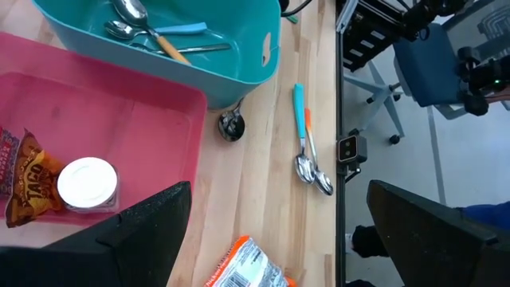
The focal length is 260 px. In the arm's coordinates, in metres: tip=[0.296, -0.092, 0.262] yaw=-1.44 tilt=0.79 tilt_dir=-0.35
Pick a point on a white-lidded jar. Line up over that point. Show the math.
White-lidded jar: at (88, 183)
Where the gripper would land: (179, 221)
Error right in the image: about -0.096 m
Error up in the image: about 0.024 m
Image right, in the arm's axes = (cos(yaw), sin(yaw)) = (cos(-1.44), sin(-1.44)) = (0.130, -0.991)
Image up, in the arm's axes = (-sin(yaw), cos(yaw)) = (0.991, 0.130)
Move = error right * image right + error up * image up = -0.096 * (0.130, -0.991) + 0.024 * (0.991, 0.130) = (0.011, 0.098) m
New position = tip + move = (0.296, -0.092) + (0.011, 0.098) = (0.307, 0.006) m
Length of the move = sqrt(0.011^2 + 0.098^2) = 0.099 m
Lined up before moving (within 0.02 m)? 0.099 >= 0.02, so no
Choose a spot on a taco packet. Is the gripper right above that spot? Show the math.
Taco packet: at (19, 179)
Where the gripper would land: (179, 221)
Error right in the image: about -0.143 m
Error up in the image: about 0.024 m
Image right, in the arm's axes = (cos(yaw), sin(yaw)) = (cos(-1.44), sin(-1.44)) = (0.130, -0.991)
Image up, in the arm's axes = (-sin(yaw), cos(yaw)) = (0.991, 0.130)
Move = error right * image right + error up * image up = -0.143 * (0.130, -0.991) + 0.024 * (0.991, 0.130) = (0.005, 0.145) m
New position = tip + move = (0.296, -0.092) + (0.005, 0.145) = (0.301, 0.053) m
Length of the move = sqrt(0.005^2 + 0.145^2) = 0.145 m
Lined up (within 0.02 m)? 0.145 >= 0.02, so no
